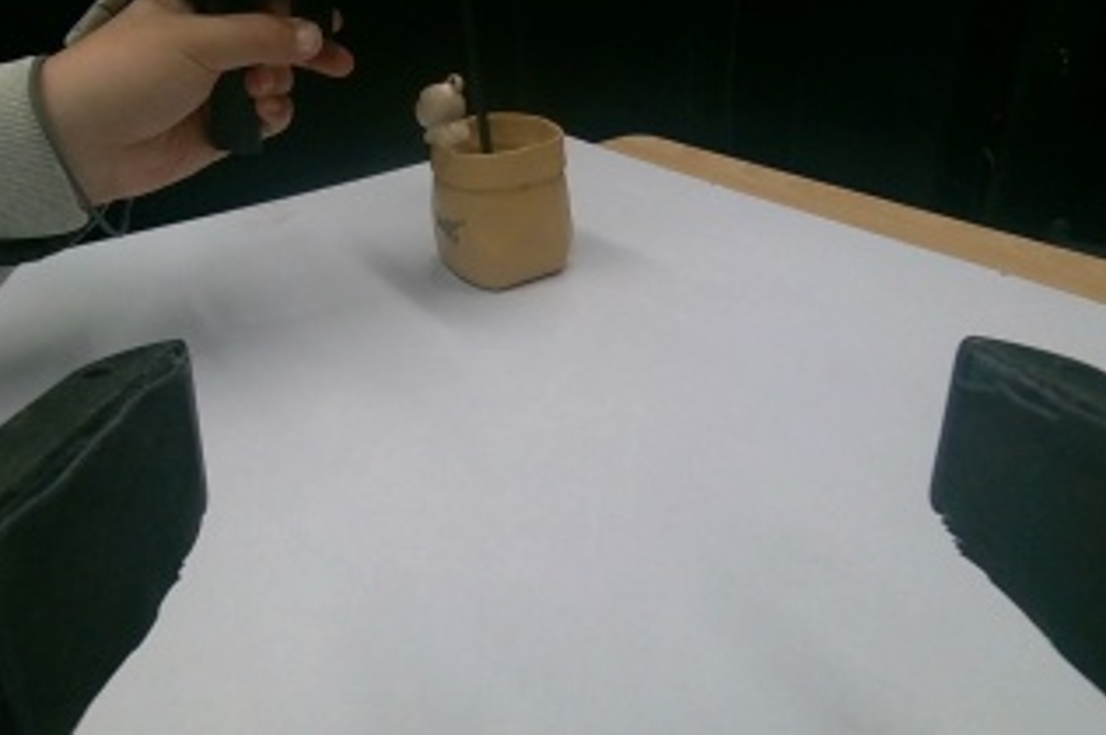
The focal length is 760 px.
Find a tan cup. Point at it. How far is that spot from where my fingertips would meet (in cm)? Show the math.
Where the fingertips would meet: at (555, 359), depth ≈ 11.2 cm
Tan cup: at (498, 197), depth ≈ 39.0 cm
Ahead = object depth - fingertip depth = 39.0 - 11.2 = 27.8 cm
Right of the fingertips ≈ -0.7 cm
Down from the fingertips ≈ -6.6 cm
Straight-line distance = sqrt(ahead^2 + right^2 + down^2) = sqrt(27.8^2 + (-0.7)^2 + (-6.6)^2) = 28.6 cm
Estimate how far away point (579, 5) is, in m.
1.31
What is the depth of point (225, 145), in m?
0.38
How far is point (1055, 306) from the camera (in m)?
0.36
